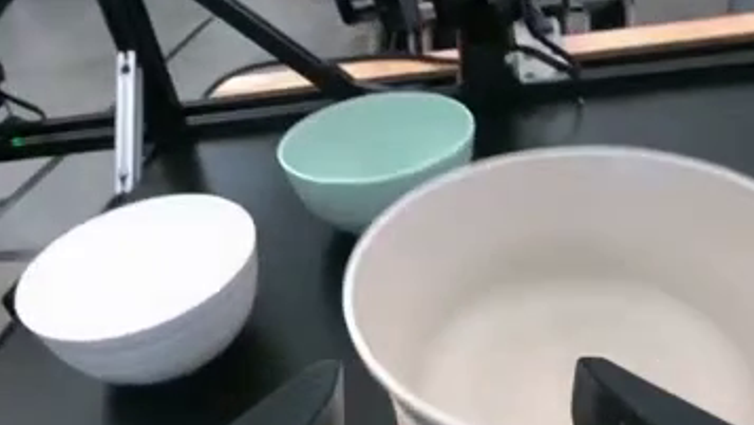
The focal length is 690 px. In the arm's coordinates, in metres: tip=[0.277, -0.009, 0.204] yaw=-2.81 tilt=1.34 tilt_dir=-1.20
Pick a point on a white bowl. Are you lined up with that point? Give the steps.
White bowl: at (138, 290)
Going straight down, the gripper lands: below the picture
Error right in the picture ≈ -0.221 m
Error up in the picture ≈ 0.310 m
Picture right, in the arm's axes = (cos(yaw), sin(yaw)) = (cos(-2.81), sin(-2.81)) = (-0.946, -0.326)
Picture up, in the arm's axes = (-sin(yaw), cos(yaw)) = (0.326, -0.946)
Move = error right · picture right + error up · picture up = -0.221 · (-0.946, -0.326) + 0.310 · (0.326, -0.946) = (0.310, -0.221) m
New position = tip + move = (0.277, -0.009) + (0.310, -0.221) = (0.587, -0.230) m
Length of the move = √(0.310² + (-0.221)²) = 0.381 m
Lined up (within 0.02 m)? 0.381 ≥ 0.02, so no
